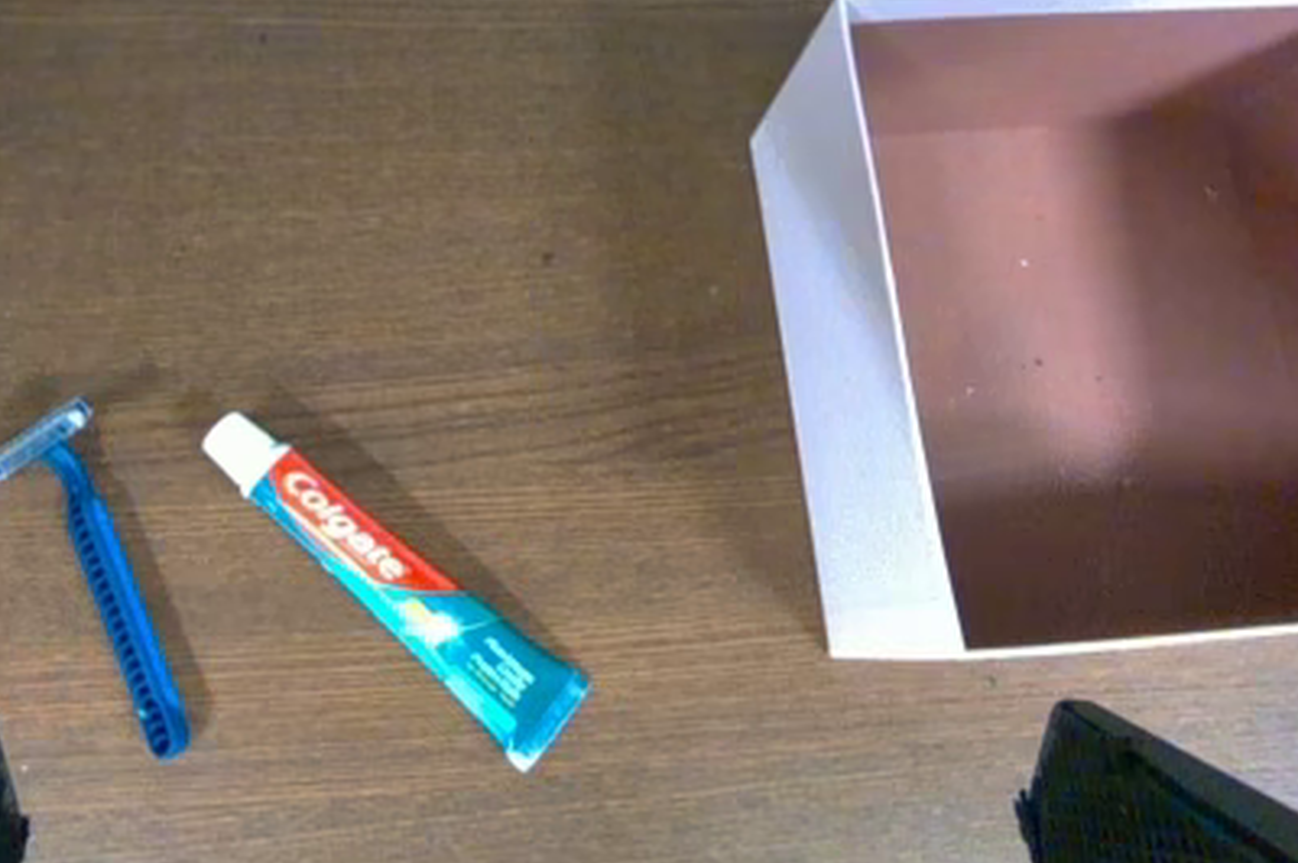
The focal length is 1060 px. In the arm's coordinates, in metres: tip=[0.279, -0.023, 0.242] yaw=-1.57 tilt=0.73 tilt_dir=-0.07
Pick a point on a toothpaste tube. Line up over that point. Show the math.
Toothpaste tube: at (517, 686)
Where the gripper would land: (479, 707)
Gap right in the image: about 0.011 m
Gap up in the image: about 0.007 m
Image right, in the arm's axes = (cos(yaw), sin(yaw)) = (cos(-1.57), sin(-1.57)) = (0.001, -1.000)
Image up, in the arm's axes = (-sin(yaw), cos(yaw)) = (1.000, 0.001)
Move = gap right * image right + gap up * image up = 0.011 * (0.001, -1.000) + 0.007 * (1.000, 0.001) = (0.007, -0.011) m
Target = tip + move = (0.279, -0.023) + (0.007, -0.011) = (0.286, -0.034) m
Length of the move = sqrt(0.007^2 + (-0.011)^2) = 0.013 m
Already lined up (within 0.02 m)? 0.013 < 0.02, so yes
